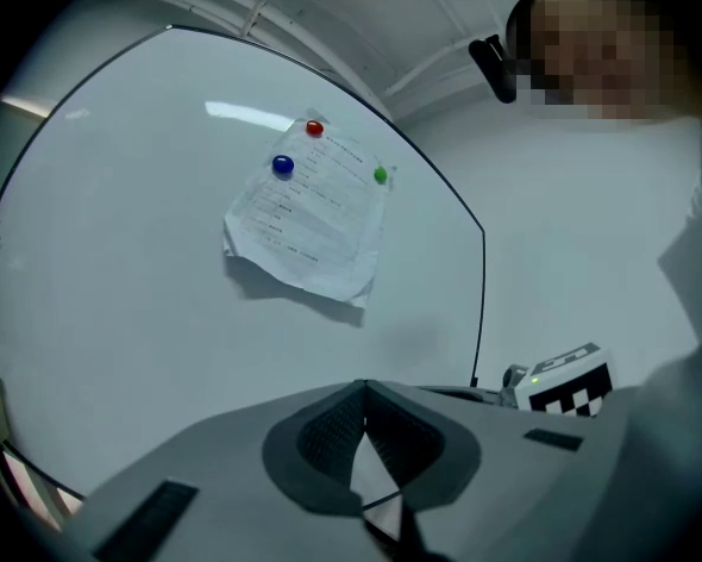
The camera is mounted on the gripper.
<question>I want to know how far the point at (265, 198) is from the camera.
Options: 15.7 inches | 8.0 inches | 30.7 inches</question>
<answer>8.0 inches</answer>
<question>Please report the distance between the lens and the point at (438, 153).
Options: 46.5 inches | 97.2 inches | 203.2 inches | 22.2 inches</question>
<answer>46.5 inches</answer>
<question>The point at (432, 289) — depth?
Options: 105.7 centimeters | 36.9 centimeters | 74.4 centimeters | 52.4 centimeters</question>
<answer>36.9 centimeters</answer>
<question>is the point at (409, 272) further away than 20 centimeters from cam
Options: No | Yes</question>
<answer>Yes</answer>
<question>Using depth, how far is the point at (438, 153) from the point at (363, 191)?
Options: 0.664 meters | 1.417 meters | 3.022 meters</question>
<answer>1.417 meters</answer>
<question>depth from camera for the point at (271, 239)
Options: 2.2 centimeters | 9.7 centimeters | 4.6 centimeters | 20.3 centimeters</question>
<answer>20.3 centimeters</answer>
